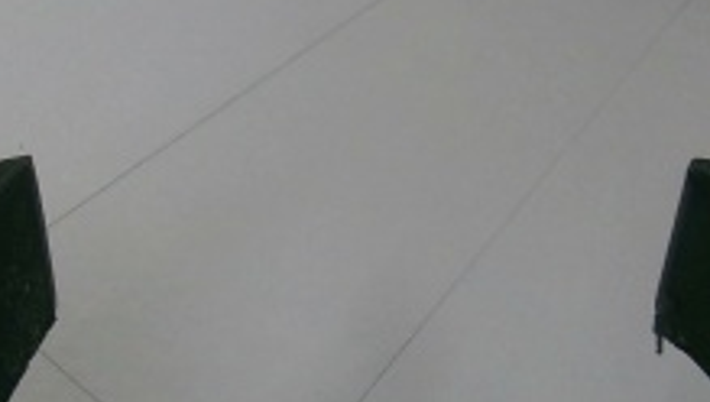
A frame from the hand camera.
### Based on this photo, what's the distance between the point at [530, 319] and the point at [432, 192]? Give it in millimeters. No need to be exact. Answer in a sentence.
From the point at [530, 319] to the point at [432, 192] it is 48 mm.

### Need depth of the point at [432, 192] from the camera. Give it in millimeters. No need to be exact. Answer in a sentence.
Seen from the camera, the point at [432, 192] lies at a depth of 206 mm.

### Between the point at [481, 43] and the point at [685, 374], what's the distance? Give it in millimeters. No need to be exact. Answer in a sentence.
The Euclidean distance from the point at [481, 43] to the point at [685, 374] measures 139 mm.

### The point at [481, 43] further away than the point at [325, 312]?
Yes.

### Looking at this photo, what's the depth of the point at [157, 105]? Give it in millimeters. No need to be exact. Answer in a sentence.
Seen from the camera, the point at [157, 105] lies at a depth of 218 mm.

### Along the viewing direction, how far away is the point at [530, 319]? Give it in millimeters. No need to be exact. Tell me briefly.
The scene depth at the point at [530, 319] is 179 mm.

